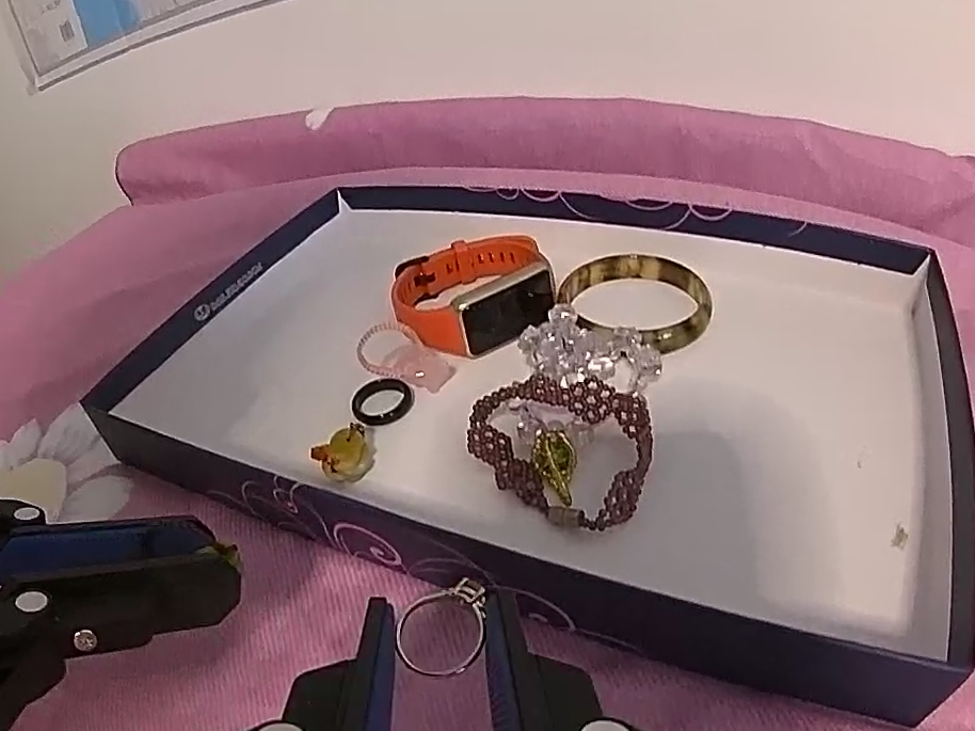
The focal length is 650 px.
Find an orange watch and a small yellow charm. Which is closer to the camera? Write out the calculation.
Orange watch: at (517, 292), depth ≈ 23.5 cm
Small yellow charm: at (553, 451), depth ≈ 19.3 cm
Comparison: 19.3 < 23.5
Closer: small yellow charm
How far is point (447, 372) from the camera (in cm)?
23.5
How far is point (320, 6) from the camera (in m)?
0.37
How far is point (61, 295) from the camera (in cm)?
39.8
